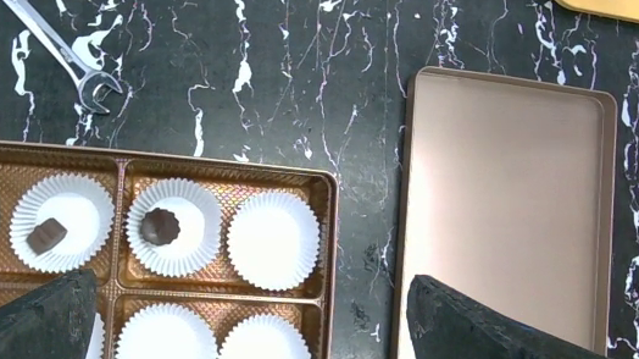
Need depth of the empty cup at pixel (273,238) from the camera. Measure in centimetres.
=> Looks like 41.0 cm.
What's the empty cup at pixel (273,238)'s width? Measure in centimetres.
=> Best guess: 7.2 cm.
